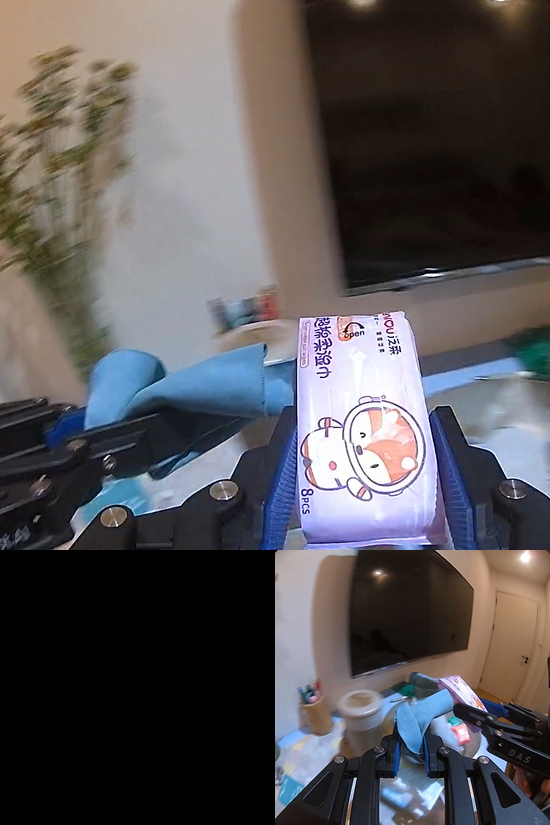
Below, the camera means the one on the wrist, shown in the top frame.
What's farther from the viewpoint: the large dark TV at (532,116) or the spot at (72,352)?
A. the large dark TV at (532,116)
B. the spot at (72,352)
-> B.
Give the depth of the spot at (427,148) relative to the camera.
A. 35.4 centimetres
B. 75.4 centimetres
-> A.
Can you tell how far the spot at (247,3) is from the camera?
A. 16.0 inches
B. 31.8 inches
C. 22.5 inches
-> A.
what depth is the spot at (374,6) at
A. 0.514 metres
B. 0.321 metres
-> B.
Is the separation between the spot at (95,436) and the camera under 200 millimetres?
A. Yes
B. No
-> A.
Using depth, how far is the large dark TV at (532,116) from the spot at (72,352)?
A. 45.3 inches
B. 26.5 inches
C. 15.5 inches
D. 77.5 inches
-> B.
